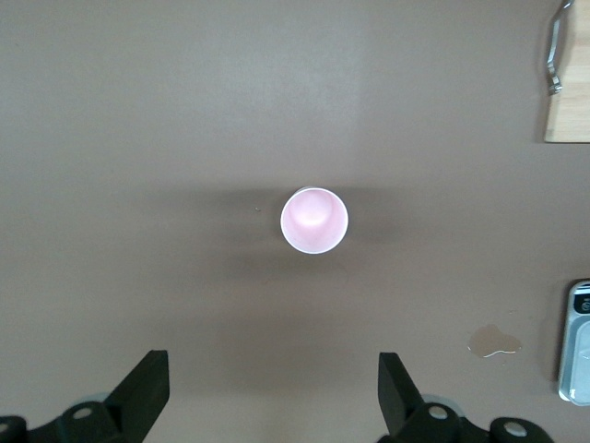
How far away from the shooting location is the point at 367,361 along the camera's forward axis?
1.796 ft

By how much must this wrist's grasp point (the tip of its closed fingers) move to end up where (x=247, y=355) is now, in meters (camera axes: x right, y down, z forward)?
(-0.066, 0.134, 0.373)

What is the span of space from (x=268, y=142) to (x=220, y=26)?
14.6 centimetres

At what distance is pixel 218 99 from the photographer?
44.2 cm

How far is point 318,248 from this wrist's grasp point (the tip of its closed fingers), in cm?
26.9

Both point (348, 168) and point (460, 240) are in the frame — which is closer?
point (348, 168)

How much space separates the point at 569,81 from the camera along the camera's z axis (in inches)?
17.55

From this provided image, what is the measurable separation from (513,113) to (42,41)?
23.05 inches

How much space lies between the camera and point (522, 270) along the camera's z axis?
0.518 metres

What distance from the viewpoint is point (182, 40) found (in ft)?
1.388

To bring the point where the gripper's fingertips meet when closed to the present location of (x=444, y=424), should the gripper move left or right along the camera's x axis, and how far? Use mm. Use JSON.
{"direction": "right", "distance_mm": 51}

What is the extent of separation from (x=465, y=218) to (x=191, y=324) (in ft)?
1.372

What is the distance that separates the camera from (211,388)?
54.9 cm

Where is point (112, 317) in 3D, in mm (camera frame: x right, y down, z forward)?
(-269, 134, 513)

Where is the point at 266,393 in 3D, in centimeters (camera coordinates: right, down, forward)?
(-4.8, 26.2, 55.6)

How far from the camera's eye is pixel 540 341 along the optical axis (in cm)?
55.0

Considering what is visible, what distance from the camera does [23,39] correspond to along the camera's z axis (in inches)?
16.42

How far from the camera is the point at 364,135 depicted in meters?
0.460

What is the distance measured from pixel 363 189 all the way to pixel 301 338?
23.7 centimetres

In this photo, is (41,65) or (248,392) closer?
(41,65)

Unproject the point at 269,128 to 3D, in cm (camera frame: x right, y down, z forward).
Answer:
(-3.6, -12.3, 45.3)

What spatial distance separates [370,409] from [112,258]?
1.493ft

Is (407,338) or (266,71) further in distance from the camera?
(407,338)

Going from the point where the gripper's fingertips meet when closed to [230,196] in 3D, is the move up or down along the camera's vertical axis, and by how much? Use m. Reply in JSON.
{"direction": "up", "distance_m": 0.101}

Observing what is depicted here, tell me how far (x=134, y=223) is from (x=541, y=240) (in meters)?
0.570
